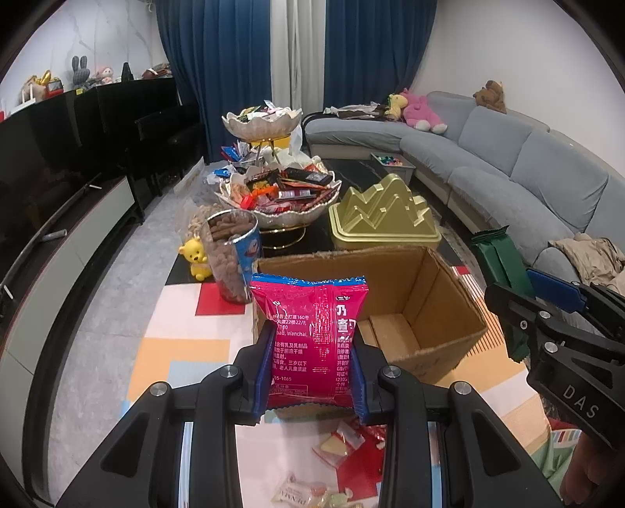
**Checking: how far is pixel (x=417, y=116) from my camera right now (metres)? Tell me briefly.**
1.80 meters.

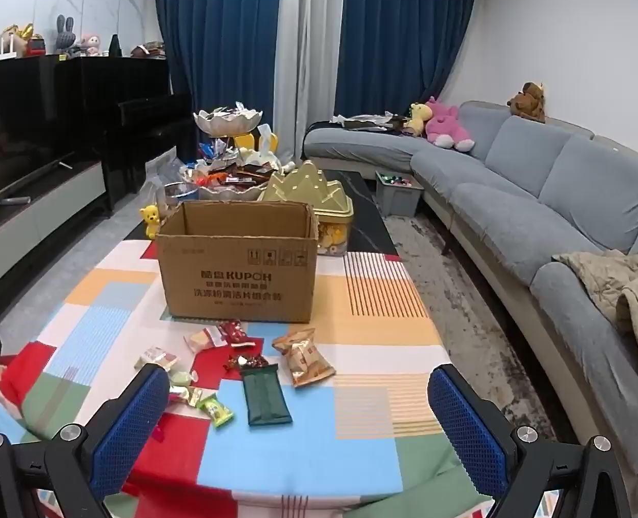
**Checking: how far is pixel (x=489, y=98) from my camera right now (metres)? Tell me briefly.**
2.31 meters.

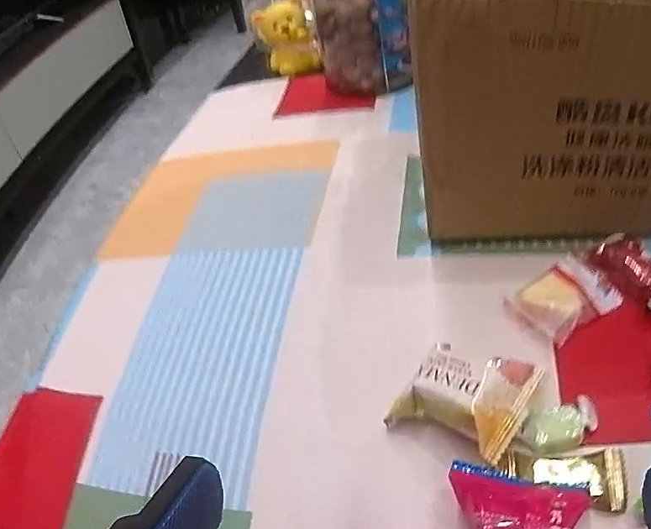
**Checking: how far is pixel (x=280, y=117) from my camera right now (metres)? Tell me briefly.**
0.47 meters.

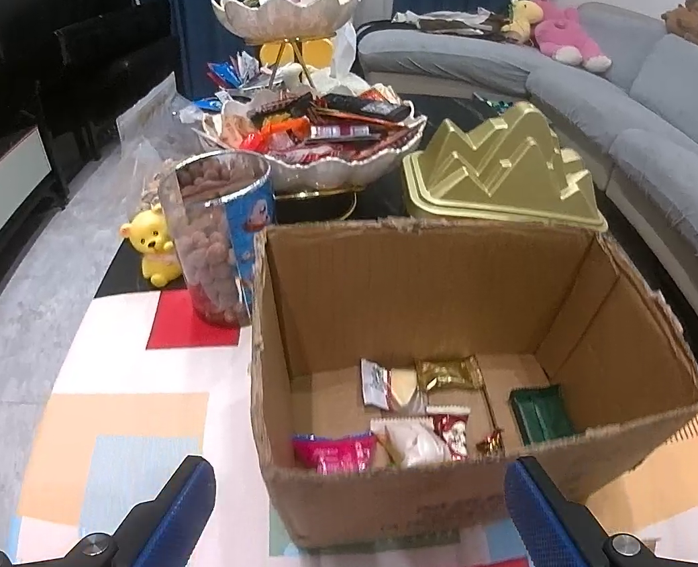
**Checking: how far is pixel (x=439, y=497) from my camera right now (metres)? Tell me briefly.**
0.17 meters.

